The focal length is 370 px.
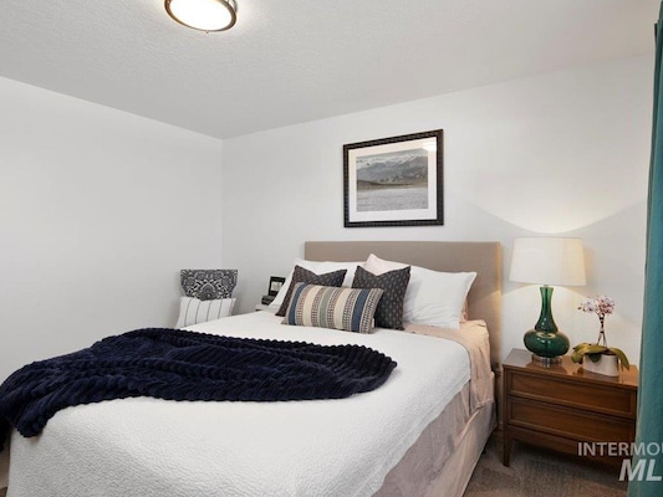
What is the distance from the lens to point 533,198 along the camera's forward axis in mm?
2546

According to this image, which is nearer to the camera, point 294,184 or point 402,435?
point 402,435

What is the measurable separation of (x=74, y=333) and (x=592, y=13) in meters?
3.98

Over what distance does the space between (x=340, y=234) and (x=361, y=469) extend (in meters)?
2.50

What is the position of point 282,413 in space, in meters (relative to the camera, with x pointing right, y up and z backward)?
(-0.16, -0.53, -1.19)

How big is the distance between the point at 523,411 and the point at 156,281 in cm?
318

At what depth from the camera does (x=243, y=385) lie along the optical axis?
1344 millimetres

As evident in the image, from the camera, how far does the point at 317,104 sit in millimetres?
3093

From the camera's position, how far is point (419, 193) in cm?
299

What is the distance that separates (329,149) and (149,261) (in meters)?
1.97

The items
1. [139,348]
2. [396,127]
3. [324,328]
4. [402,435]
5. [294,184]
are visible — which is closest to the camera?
[402,435]

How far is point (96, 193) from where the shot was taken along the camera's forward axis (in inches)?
123

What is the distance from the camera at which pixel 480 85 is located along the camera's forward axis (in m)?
2.70

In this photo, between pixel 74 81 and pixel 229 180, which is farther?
pixel 229 180

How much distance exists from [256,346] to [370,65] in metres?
1.84

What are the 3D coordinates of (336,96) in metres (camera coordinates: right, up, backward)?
(0.04, 1.18, -2.89)

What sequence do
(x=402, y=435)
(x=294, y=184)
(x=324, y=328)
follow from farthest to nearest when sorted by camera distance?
(x=294, y=184)
(x=324, y=328)
(x=402, y=435)

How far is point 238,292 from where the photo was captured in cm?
406

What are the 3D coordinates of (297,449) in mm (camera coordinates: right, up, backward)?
(-89, -530, -976)

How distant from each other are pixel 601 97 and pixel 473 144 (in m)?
0.79

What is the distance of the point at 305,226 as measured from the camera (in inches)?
142

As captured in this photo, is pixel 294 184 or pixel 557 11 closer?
pixel 557 11

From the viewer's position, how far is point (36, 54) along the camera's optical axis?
2.26 metres
